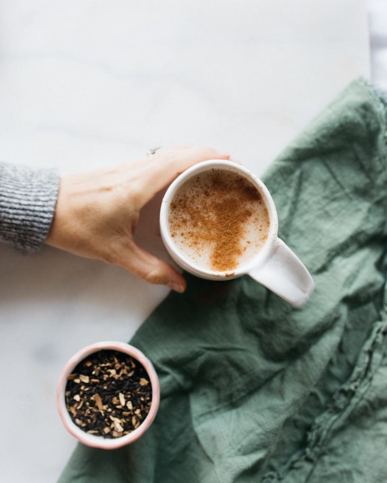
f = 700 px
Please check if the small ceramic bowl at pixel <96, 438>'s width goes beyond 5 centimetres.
Yes.
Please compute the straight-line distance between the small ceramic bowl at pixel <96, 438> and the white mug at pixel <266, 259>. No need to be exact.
19 centimetres.
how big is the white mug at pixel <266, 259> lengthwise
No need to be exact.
12 centimetres.
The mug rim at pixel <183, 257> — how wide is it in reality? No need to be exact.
9 centimetres.
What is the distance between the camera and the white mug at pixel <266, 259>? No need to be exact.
49 centimetres.
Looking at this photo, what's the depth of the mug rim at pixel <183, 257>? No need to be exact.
49 centimetres.
